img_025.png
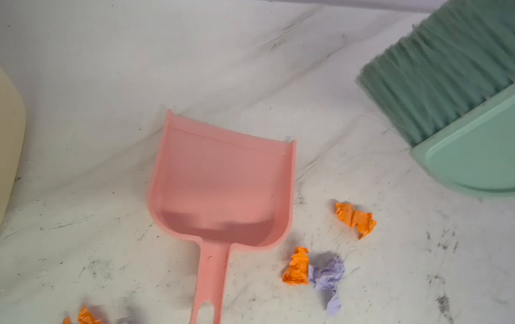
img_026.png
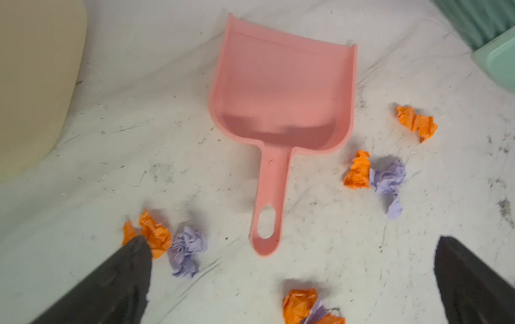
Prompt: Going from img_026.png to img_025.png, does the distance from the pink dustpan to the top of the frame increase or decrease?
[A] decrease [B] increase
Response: B

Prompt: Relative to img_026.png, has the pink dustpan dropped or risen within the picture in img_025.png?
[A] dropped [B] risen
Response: A

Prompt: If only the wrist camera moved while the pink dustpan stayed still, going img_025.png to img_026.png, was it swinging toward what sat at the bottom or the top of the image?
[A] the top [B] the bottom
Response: B

